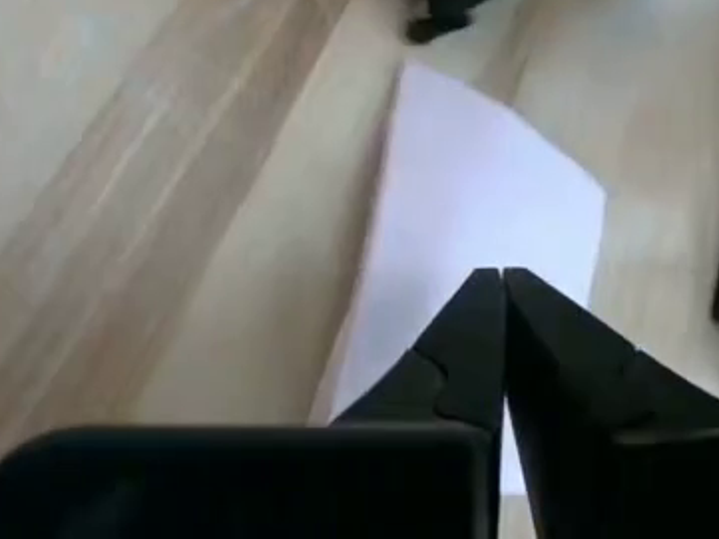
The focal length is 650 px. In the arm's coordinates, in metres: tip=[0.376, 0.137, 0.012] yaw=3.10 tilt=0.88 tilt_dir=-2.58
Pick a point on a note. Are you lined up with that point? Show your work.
Note: at (473, 211)
Where the gripper would land, going straight down: (397, 286)
Error right in the image ≈ 0.021 m
Error up in the image ≈ 0.016 m
Image right, in the arm's axes = (cos(yaw), sin(yaw)) = (cos(3.10), sin(3.10)) = (-0.999, 0.042)
Image up, in the arm's axes = (-sin(yaw), cos(yaw)) = (-0.042, -0.999)
Move = error right * image right + error up * image up = 0.021 * (-0.999, 0.042) + 0.016 * (-0.042, -0.999) = (-0.022, -0.015) m
Goal = tip + move = (0.376, 0.137) + (-0.022, -0.015) = (0.354, 0.122) m
Distance to move = sqrt((-0.022)^2 + (-0.015)^2) = 0.027 m
Lined up (within 0.02 m)? 0.027 >= 0.02, so no
